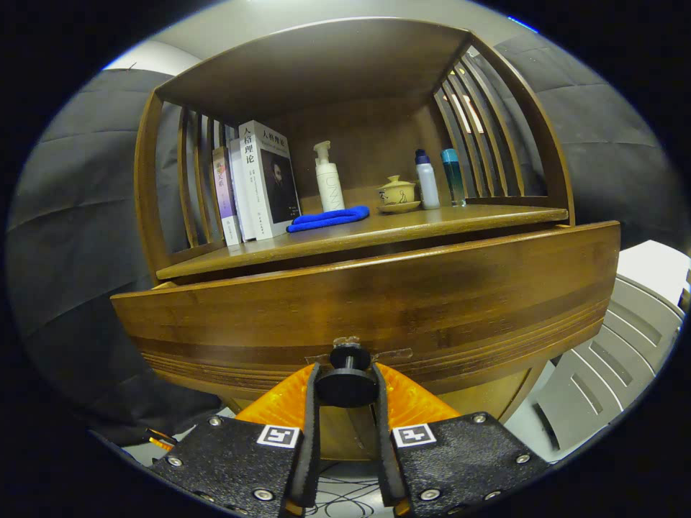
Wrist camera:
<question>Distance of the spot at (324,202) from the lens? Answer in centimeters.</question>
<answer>~54.0 centimetres</answer>
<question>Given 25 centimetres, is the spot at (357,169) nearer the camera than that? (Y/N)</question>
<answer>N</answer>
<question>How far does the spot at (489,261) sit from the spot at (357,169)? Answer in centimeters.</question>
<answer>~53.9 centimetres</answer>
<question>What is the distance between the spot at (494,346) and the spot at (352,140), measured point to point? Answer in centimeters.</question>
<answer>~62.6 centimetres</answer>
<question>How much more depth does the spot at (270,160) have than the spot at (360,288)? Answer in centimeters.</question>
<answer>~30.3 centimetres</answer>
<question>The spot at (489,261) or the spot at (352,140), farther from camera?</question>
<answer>The spot at (352,140)</answer>
